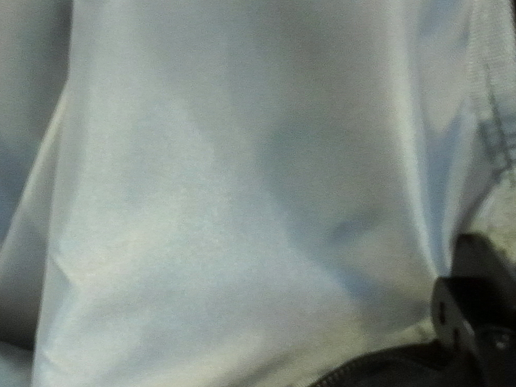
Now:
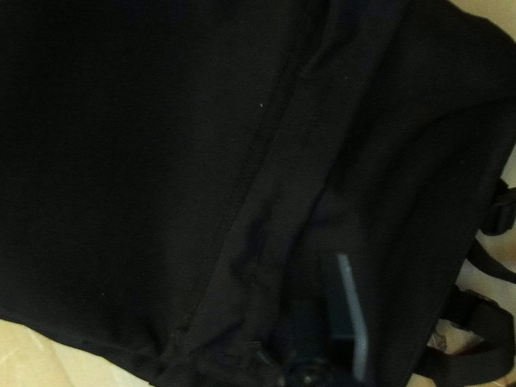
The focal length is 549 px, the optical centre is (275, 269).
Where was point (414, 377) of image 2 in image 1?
out of view
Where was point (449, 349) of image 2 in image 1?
out of view
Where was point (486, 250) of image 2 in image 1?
hidden
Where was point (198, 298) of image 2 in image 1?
hidden
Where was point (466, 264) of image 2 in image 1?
hidden
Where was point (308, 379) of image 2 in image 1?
on the gripper
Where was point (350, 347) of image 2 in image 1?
on the gripper
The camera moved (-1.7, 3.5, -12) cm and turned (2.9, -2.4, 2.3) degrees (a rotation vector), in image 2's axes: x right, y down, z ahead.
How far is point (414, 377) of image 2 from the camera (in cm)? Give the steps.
Same point in image 1: out of view, so can't triangulate
Estimated depth ≈ 47.4 cm
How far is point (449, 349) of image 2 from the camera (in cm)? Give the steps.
Same point in image 1: out of view, so can't triangulate
Estimated depth ≈ 47.8 cm
